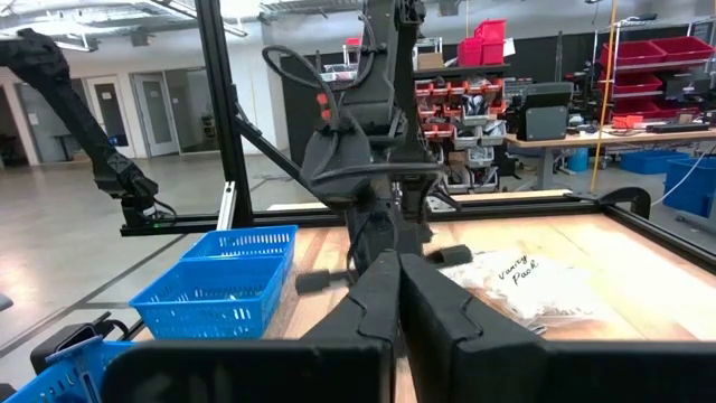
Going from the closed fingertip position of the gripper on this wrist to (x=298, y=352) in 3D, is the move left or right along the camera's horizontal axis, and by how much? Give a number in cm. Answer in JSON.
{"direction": "left", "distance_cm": 1.7}

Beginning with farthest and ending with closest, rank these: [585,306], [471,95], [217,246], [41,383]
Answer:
[471,95], [217,246], [585,306], [41,383]

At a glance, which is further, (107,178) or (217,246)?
(107,178)

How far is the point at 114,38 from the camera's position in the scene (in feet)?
15.213

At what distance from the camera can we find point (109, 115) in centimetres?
484.0

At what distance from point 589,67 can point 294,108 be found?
10.214 feet

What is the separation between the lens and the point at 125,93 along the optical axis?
4.778 m

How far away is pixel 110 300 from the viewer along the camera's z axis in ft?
7.560

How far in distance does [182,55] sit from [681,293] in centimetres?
549.8

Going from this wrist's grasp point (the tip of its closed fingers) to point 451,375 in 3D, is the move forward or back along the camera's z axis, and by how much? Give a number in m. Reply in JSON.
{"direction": "back", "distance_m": 0.050}

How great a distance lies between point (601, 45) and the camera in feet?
11.683

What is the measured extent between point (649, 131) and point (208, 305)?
8.183 feet

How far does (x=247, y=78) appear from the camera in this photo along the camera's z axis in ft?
15.348

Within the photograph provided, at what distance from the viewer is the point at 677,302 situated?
1.354 ft

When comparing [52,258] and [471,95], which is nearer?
[471,95]

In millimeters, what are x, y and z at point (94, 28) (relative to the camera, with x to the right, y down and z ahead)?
(-3387, -2215, 4569)

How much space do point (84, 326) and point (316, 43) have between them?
184.70 inches

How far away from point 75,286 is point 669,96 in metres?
5.121

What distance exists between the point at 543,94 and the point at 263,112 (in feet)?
11.843

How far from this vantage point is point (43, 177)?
521.1cm

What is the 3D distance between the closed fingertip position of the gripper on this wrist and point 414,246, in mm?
224

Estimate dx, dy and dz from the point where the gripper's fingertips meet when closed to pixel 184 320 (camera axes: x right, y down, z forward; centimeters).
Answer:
(-20.3, 11.1, 28.5)

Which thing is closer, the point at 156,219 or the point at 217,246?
the point at 217,246

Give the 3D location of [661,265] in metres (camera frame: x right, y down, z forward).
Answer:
(0.417, 0.088, 0.495)

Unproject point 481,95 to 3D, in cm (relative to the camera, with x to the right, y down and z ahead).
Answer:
(68.0, -59.5, 201.9)

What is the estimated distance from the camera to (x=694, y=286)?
1.450ft

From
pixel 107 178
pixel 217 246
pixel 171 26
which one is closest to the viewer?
pixel 217 246
